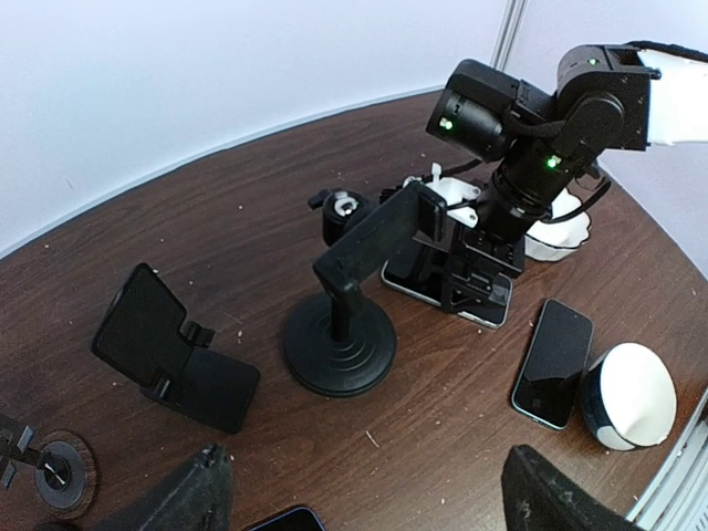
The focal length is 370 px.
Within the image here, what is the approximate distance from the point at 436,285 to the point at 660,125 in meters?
0.279

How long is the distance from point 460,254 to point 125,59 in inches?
18.59

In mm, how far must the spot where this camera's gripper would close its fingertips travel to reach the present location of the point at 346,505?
242

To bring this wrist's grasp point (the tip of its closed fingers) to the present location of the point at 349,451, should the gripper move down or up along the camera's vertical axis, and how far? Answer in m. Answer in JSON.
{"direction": "down", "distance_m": 0.106}

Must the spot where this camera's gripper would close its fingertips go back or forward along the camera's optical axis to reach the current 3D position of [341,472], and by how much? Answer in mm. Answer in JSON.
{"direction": "forward", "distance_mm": 208}

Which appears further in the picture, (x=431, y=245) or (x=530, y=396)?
(x=431, y=245)

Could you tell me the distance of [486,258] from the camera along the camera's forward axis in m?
0.315

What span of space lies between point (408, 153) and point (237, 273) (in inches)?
12.33

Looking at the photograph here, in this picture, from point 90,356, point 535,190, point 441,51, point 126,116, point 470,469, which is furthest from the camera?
point 441,51

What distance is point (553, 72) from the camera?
635mm

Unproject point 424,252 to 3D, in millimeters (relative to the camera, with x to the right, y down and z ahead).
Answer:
(69, -27, 422)

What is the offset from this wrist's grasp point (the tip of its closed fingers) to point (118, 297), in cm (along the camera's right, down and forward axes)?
(-15.1, -4.0, 10.1)

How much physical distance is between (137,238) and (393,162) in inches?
14.72

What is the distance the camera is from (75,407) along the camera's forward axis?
29.9cm

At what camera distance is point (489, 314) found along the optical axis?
386 mm

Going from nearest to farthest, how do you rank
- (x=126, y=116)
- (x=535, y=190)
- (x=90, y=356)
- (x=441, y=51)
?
(x=535, y=190)
(x=90, y=356)
(x=126, y=116)
(x=441, y=51)

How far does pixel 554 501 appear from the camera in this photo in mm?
64

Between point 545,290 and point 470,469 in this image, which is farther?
point 545,290

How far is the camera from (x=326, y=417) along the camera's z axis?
0.329 meters

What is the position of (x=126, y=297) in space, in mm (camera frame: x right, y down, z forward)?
(-148, 13, 201)

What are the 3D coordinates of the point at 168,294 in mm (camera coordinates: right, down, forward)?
(-138, 13, 239)

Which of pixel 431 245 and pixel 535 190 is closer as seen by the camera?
pixel 535 190

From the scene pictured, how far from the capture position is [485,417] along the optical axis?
1.102 feet

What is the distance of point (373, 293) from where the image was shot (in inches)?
15.95

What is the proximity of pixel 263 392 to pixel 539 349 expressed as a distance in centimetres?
29.2

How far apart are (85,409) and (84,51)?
0.422m

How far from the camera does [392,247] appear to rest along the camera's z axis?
0.656 ft
